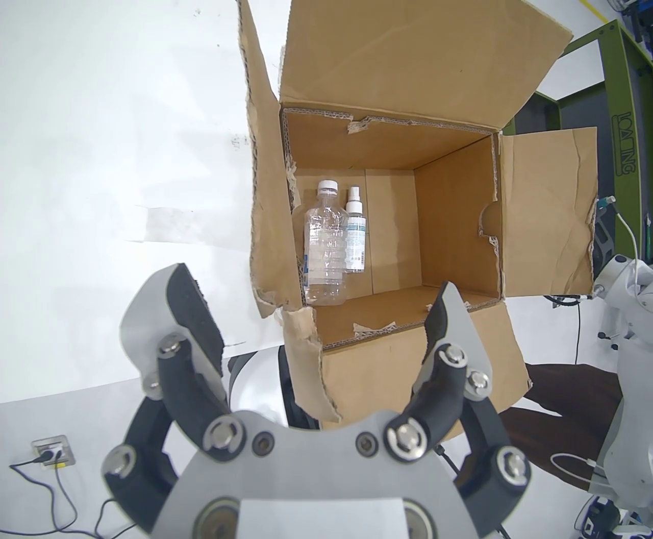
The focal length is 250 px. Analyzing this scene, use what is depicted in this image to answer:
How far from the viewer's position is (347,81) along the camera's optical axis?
0.704 feet

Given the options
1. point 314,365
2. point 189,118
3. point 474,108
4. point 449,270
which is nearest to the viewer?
point 314,365

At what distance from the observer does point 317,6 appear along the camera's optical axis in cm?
16.0

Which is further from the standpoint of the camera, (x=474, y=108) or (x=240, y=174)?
(x=240, y=174)

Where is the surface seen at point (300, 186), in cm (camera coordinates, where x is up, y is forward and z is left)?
(13.4, 37.9, 2.6)

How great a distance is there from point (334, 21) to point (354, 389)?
12.46 inches

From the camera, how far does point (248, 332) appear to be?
37.3 centimetres

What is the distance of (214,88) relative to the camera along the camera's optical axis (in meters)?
0.332

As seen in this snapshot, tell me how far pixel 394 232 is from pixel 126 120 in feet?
1.427

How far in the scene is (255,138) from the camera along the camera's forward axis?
0.104 metres

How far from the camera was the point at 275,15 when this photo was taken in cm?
35.2

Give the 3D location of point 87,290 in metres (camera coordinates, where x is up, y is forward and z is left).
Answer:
(-0.024, 0.295, 0.294)

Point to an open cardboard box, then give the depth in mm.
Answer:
(454, 219), 394 mm

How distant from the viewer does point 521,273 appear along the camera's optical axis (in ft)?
1.110

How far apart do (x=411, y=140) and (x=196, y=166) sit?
11.65 inches

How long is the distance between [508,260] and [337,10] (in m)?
0.356

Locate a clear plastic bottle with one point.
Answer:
(325, 246)

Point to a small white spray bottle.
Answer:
(354, 233)

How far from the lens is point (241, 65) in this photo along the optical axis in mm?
342

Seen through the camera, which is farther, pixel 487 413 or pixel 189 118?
pixel 189 118
